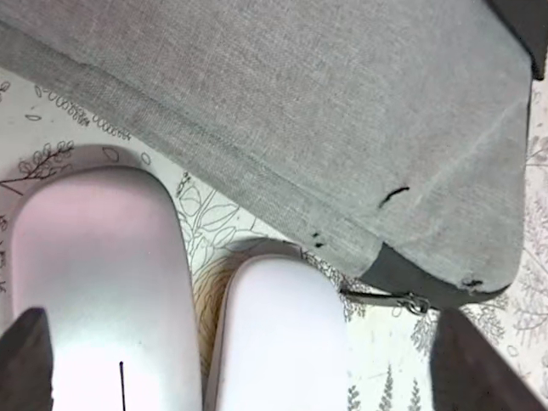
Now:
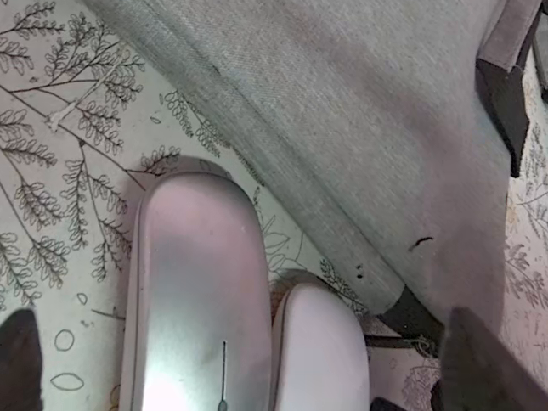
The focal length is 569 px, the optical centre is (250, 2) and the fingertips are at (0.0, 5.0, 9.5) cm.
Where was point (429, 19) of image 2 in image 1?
out of view
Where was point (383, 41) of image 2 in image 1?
out of view
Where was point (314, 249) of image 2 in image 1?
[261, 220]
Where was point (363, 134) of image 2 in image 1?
[300, 85]
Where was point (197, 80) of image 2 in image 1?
[48, 72]
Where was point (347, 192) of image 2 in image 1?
[280, 159]
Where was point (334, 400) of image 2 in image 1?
[298, 382]
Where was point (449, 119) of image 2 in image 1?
[427, 39]
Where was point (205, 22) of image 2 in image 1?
[37, 4]
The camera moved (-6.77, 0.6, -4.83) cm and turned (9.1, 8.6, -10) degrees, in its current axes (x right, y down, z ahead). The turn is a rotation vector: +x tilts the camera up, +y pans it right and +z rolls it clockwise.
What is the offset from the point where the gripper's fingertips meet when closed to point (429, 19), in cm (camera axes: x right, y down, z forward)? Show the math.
Match in image 1: out of view, so can't triangulate
Estimated depth ≈ 30.0 cm
Right of the camera = (x − centre x) × depth / focal length = (429 − 250) × 30.0 / 569 = 9.4 cm
Down from the camera = (y − centre y) × depth / focal length = (19 − 2) × 30.0 / 569 = 0.9 cm
From the fingertips = (right, down, depth) − fingertips = (9.4, 0.9, 30.0) − (0.0, 5.0, 9.5) = (9.4, -4.1, 20.5) cm
Between the fingers? no
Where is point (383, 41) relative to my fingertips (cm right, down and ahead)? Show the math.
Match in image 1: out of view, so can't triangulate
Estimated depth ≈ 26.8 cm
Right of the camera = (x − centre x) × depth / focal length = (383 − 250) × 26.8 / 569 = 6.3 cm
Down from the camera = (y − centre y) × depth / focal length = (41 − 2) × 26.8 / 569 = 1.8 cm
From the fingertips = (right, down, depth) − fingertips = (6.3, 1.8, 26.8) − (0.0, 5.0, 9.5) = (6.3, -3.2, 17.3) cm
Between the fingers? no
